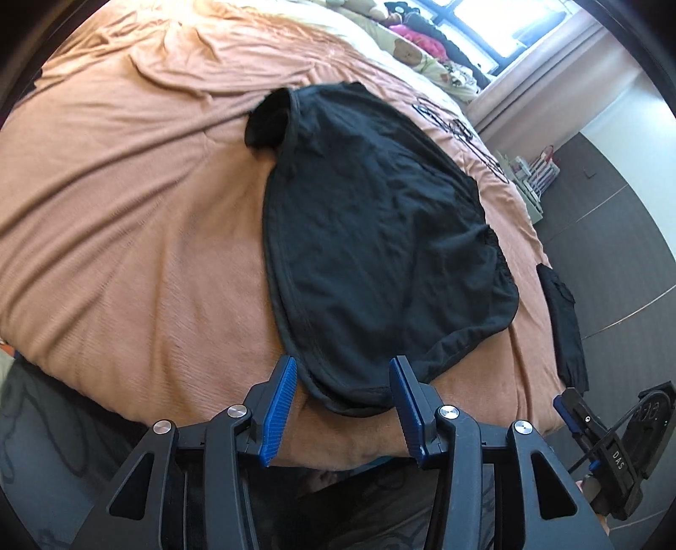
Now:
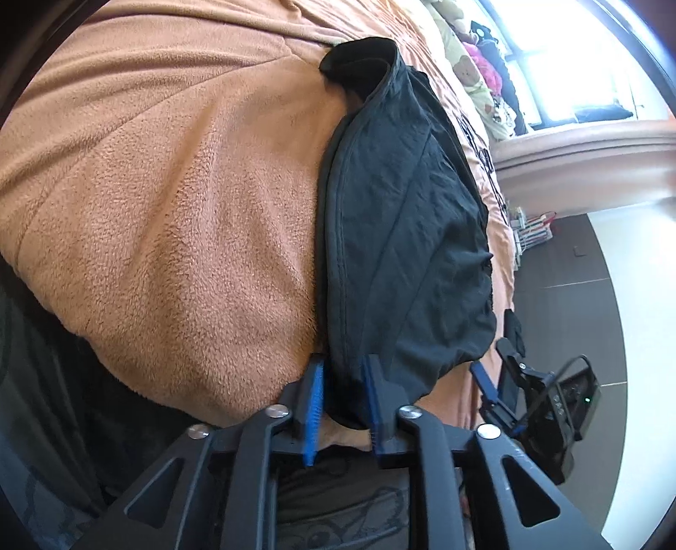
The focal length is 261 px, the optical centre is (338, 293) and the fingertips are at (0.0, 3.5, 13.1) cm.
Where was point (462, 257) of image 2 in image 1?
[449, 244]
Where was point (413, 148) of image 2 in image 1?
[347, 170]
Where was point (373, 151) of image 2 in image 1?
[306, 192]
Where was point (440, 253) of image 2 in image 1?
[422, 251]
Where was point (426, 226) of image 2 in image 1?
[392, 235]
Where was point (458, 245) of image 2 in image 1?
[444, 234]
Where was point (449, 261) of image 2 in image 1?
[435, 255]
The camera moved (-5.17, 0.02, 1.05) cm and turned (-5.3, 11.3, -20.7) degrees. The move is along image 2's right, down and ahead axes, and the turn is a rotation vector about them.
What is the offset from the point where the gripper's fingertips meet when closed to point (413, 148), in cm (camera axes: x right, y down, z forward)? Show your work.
In image 1: (347, 170)
Lens distortion: too large to triangulate
Depth ≈ 17.7 cm
Right of the camera ≈ 5.9 cm
Down from the camera ≈ -11.5 cm
From the fingertips = (right, down, depth) - fingertips = (5.9, -11.5, 17.7) - (0.0, 3.5, 13.1) = (5.9, -15.0, 4.6) cm
Between the fingers? no
